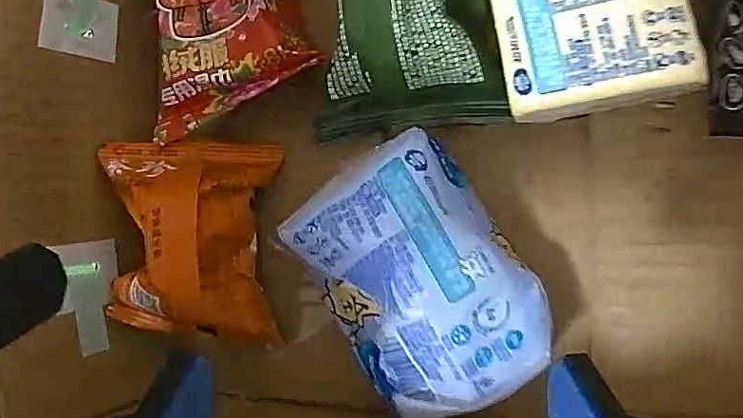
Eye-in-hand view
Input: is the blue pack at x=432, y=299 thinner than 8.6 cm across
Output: yes
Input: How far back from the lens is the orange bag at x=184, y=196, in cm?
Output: About 19.8 cm from the camera.
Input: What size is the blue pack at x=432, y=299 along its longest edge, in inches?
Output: 3.5 in end to end.
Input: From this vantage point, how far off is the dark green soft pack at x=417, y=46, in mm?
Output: The camera is 172 mm from the dark green soft pack at x=417, y=46.
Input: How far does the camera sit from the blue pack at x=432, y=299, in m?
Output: Maybe 0.176 m.
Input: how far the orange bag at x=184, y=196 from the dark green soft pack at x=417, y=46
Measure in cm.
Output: It comes to 9.5 cm.
